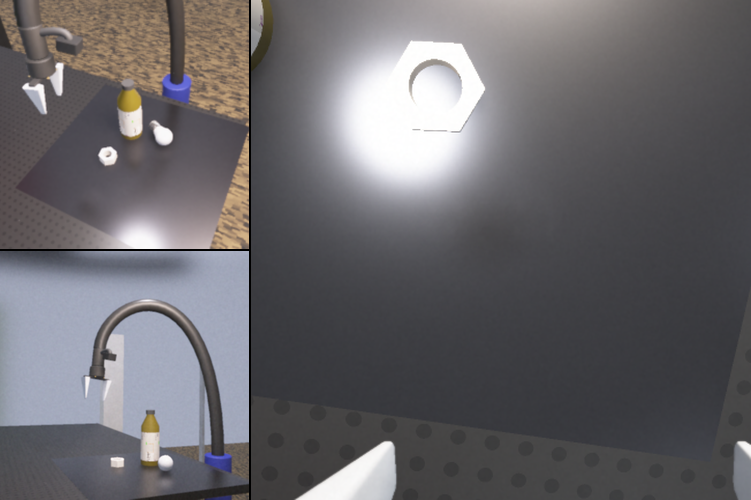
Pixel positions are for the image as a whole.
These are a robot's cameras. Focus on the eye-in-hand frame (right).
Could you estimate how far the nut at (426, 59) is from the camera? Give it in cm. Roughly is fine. Approx. 30 cm.
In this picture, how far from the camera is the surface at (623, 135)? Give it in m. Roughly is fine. Approx. 0.33 m.
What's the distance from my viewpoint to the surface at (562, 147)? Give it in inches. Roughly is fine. Approx. 13 in.
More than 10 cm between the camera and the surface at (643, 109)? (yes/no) Yes.
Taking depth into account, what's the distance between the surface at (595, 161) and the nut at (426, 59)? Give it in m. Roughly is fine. Approx. 0.09 m.
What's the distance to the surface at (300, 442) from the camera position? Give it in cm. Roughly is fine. Approx. 34 cm.
